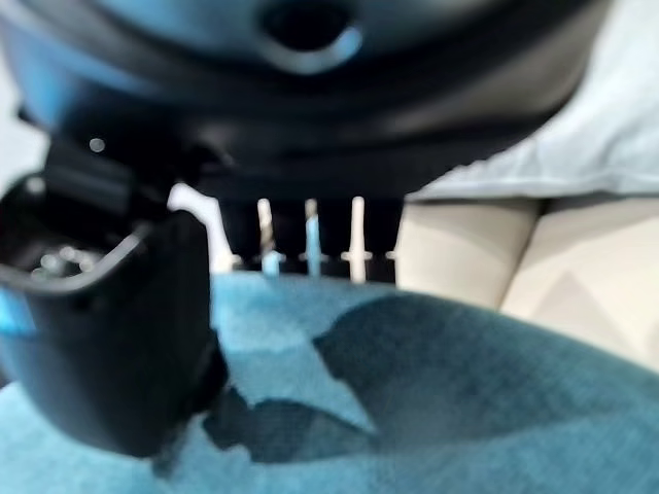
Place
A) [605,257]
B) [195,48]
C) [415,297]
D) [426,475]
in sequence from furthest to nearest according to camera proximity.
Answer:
[605,257]
[415,297]
[426,475]
[195,48]

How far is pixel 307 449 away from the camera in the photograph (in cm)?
6.8

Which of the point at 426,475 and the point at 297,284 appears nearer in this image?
the point at 426,475

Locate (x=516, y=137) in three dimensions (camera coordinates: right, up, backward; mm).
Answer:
(37, 24, -61)

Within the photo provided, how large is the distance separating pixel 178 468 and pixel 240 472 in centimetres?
1.3

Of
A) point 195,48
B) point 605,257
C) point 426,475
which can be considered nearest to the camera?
point 195,48

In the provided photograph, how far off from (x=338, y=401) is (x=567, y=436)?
0.051 meters

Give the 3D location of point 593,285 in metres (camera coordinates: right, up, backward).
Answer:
(0.295, -0.030, -0.345)

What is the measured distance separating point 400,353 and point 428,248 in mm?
393

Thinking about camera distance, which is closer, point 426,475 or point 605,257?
point 426,475

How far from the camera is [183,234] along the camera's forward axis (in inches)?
2.47

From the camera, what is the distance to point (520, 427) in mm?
70

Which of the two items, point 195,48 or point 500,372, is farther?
point 500,372

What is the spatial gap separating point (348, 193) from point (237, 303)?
0.046m

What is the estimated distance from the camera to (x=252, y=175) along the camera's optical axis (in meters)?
0.067

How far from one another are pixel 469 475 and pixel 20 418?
0.326 ft

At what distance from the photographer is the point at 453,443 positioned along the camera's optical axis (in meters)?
0.069

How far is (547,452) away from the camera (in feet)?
0.218

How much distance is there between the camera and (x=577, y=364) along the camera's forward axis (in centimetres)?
7.7

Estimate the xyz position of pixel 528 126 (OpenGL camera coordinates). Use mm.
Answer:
(38, 25, -60)

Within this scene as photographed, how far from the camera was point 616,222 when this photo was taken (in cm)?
35.1

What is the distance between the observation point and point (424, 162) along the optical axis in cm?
6.5

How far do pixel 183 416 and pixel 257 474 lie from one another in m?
0.021
